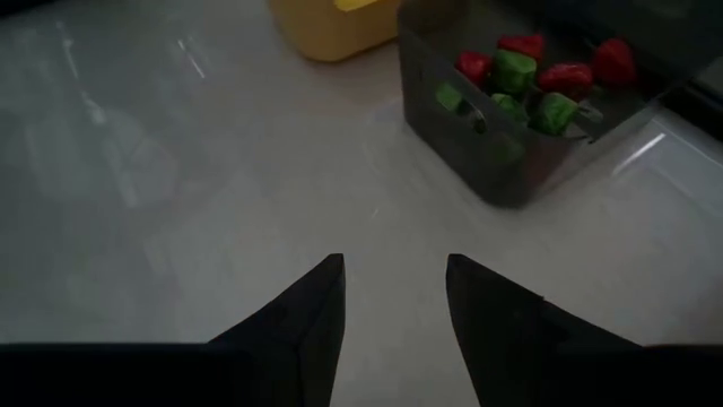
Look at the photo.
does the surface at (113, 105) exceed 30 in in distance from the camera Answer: No
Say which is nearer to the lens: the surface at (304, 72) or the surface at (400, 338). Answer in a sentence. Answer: The surface at (304, 72) and the surface at (400, 338) differ in depth, and the closer of them is the surface at (400, 338).
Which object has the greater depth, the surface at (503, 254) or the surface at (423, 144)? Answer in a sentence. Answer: When the surface at (503, 254) and the surface at (423, 144) are compared by camera distance, the farther is the surface at (423, 144).
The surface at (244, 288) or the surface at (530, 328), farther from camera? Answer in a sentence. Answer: Of the surface at (244, 288) and the surface at (530, 328), the more remote from the camera is the surface at (244, 288).
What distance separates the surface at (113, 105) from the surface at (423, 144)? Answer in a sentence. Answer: The surface at (113, 105) and the surface at (423, 144) sit about 9.9 in from each other.
